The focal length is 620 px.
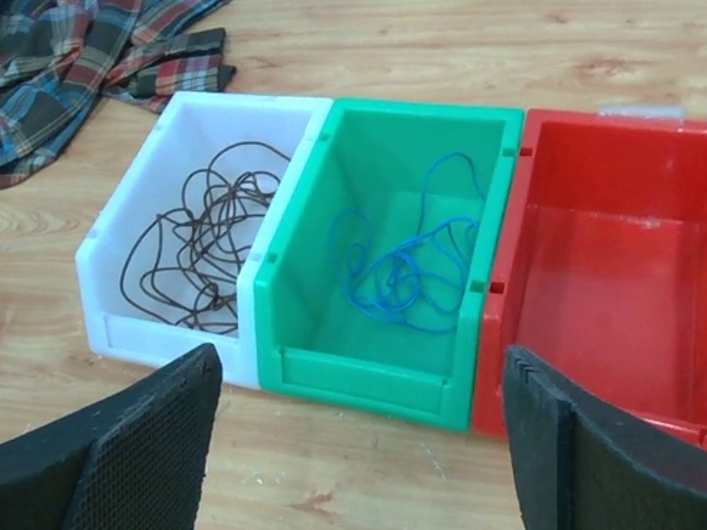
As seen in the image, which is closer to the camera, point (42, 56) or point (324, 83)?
point (324, 83)

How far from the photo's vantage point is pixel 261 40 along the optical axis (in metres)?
0.586

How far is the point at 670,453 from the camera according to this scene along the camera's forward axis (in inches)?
3.19

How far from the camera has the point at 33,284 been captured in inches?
18.89

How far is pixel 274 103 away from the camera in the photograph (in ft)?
1.344

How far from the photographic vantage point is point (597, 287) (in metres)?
0.366

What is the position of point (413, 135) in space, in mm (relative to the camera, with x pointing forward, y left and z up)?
(389, -38, 81)

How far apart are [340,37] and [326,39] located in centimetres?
1.3

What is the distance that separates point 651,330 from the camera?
1.125ft

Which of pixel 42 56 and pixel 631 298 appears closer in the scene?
pixel 631 298

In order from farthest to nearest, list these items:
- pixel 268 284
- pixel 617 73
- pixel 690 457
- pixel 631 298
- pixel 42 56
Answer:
1. pixel 42 56
2. pixel 617 73
3. pixel 631 298
4. pixel 268 284
5. pixel 690 457

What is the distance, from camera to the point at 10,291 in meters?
0.481

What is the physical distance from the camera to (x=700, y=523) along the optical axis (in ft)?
0.182

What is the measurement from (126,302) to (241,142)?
13.2 centimetres

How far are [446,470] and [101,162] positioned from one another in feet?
1.290

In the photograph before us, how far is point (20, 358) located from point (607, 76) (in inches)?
18.74

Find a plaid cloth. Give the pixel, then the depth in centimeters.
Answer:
(0, 58), 60.2 centimeters

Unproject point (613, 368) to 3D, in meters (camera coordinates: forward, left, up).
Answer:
(0.337, -0.146, -0.058)
